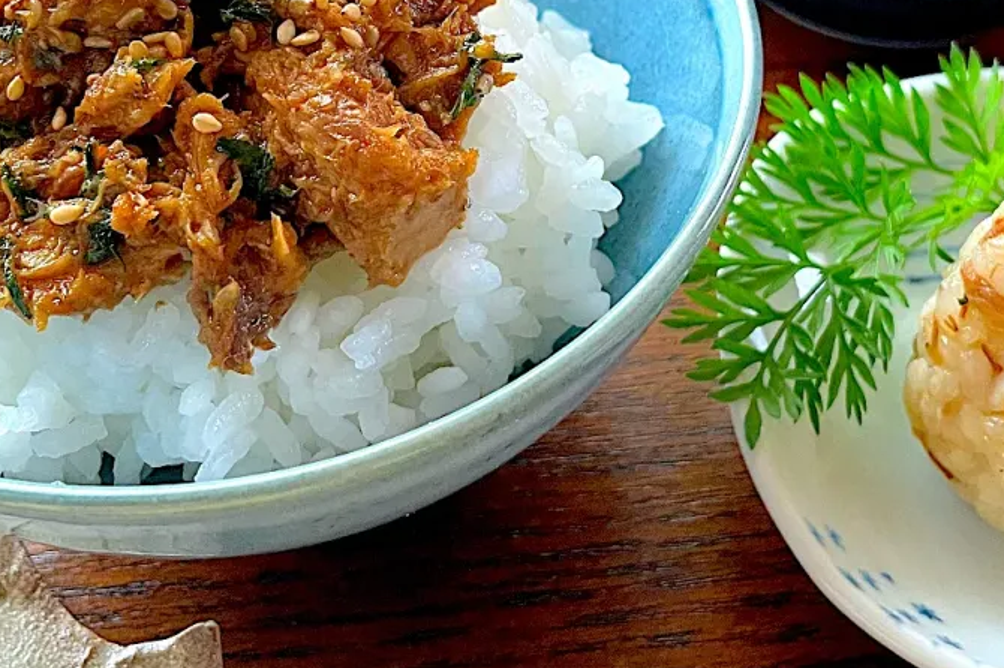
**Question:** Along its longest axis, how long is the green feathery herb sprig?
**Answer:** 6.8 cm

**Question:** Camera-to-green feathery herb sprig range?
**Answer:** 37.5 cm

